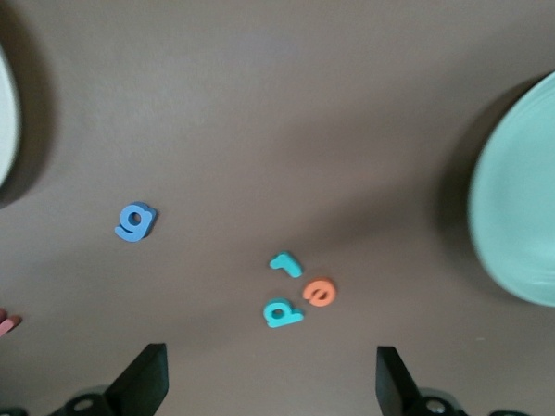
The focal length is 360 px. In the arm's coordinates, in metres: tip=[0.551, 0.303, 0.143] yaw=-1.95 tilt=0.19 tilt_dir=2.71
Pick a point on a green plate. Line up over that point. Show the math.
Green plate: pixel (547, 184)
Going straight down, the gripper lands at: (285, 242)
Error right in the image ≈ 0.211 m
Error up in the image ≈ 0.049 m
Image right, in the arm's axes = (cos(yaw), sin(yaw)) = (cos(-1.95), sin(-1.95)) = (-0.370, -0.929)
Image up, in the arm's axes = (-sin(yaw), cos(yaw)) = (0.929, -0.370)
Move = error right × image right + error up × image up = 0.211 × (-0.370, -0.929) + 0.049 × (0.929, -0.370) = (-0.033, -0.214) m
Goal = tip + move = (0.551, 0.303) + (-0.033, -0.214) = (0.518, 0.089) m
Distance to move = √((-0.033)² + (-0.214)²) = 0.217 m
Lined up to begin with (within 0.02 m)? 0.217 ≥ 0.02, so no
